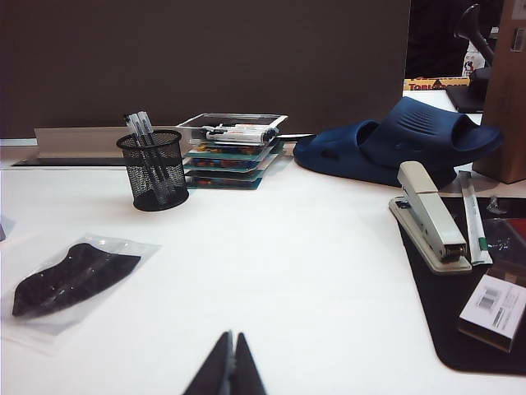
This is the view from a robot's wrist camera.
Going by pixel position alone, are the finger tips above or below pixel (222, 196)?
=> The finger tips appear below pixel (222, 196) in the photo.
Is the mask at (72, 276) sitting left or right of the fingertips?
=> It's left for the mask at (72, 276).
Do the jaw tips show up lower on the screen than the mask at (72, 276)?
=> Yes.
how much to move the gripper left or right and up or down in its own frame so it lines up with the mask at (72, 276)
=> Move the gripper 21.0 cm left and 20.9 cm down.
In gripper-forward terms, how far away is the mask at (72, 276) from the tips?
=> About 23.8 cm.
